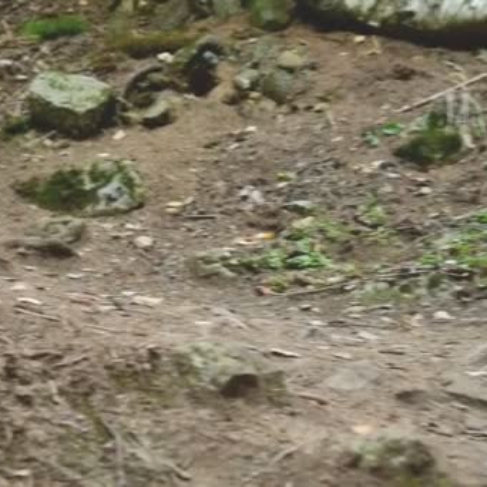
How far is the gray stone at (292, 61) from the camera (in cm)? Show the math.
Edges: (275, 60), (306, 60)
Physical span ≈ 18.3 cm
Span in the image = 306 − 275 = 31 px
Focal length ≈ 1120 px
Distance from the camera = focal length × physical span ÷ span in the image = 1120 × 18.3 ÷ 31 = 661.2 cm
